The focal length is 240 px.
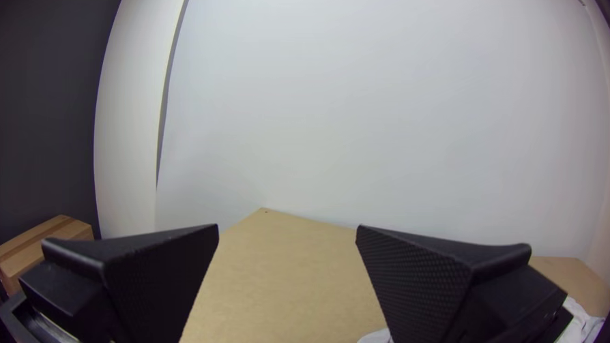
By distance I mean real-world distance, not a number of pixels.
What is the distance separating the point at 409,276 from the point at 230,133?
61.2 cm

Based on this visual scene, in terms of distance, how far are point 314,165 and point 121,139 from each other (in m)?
0.79

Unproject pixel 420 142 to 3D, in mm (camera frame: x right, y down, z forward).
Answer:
(280, -70, 518)

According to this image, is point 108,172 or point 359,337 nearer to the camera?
point 359,337

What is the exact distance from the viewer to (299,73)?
557 millimetres

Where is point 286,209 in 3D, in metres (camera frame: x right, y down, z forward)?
(-0.046, 0.099, 0.602)

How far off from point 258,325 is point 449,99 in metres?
0.60

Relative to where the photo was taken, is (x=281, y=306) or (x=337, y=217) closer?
(x=281, y=306)

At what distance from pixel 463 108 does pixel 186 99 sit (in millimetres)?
784

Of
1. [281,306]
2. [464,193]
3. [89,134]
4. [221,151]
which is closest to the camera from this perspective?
[281,306]

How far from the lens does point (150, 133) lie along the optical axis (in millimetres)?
696

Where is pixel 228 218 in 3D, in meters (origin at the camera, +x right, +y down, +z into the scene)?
(-0.218, 0.136, 0.643)

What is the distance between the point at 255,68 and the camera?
22.79 inches

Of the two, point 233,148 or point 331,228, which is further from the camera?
point 233,148

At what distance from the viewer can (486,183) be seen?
1.608 ft

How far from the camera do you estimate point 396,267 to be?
0.07 meters

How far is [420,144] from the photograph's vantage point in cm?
51.9

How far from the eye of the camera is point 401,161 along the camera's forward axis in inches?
21.00

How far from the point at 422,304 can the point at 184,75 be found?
787 millimetres

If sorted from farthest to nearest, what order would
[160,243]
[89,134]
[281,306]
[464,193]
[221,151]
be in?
[89,134], [221,151], [464,193], [281,306], [160,243]

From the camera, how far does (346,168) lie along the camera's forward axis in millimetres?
561

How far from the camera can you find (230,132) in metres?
0.61

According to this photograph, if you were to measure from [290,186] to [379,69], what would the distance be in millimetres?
367
